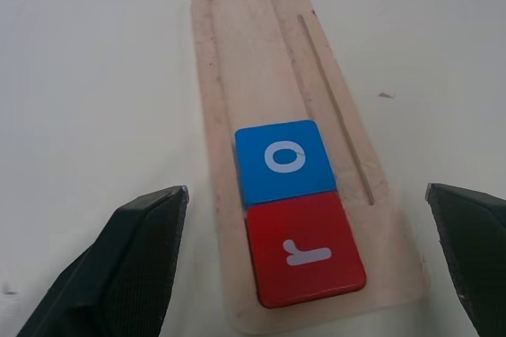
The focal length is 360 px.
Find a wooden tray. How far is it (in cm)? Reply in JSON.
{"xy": [267, 68], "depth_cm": 16.5}
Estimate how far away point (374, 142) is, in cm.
14.2
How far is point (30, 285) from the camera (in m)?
0.116
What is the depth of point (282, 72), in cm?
16.4
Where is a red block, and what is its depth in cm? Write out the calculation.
Position in the image: (306, 258)
Endpoints: (295, 198), (314, 299)
Span in pixels = √((314 − 295)² + (299 − 198)²) = 103 px
Actual span ≈ 3.2 cm
Depth = focal length × actual span ÷ span in pixels = 360 × 3.2 ÷ 103 = 11.2 cm
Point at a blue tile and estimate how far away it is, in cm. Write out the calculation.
Position in the image: (282, 157)
Endpoints: (239, 169), (325, 152)
Span in pixels = √((325 − 239)² + (169 − 152)²) = 88 px
Actual span ≈ 3.2 cm
Depth = focal length × actual span ÷ span in pixels = 360 × 3.2 ÷ 88 = 13.1 cm
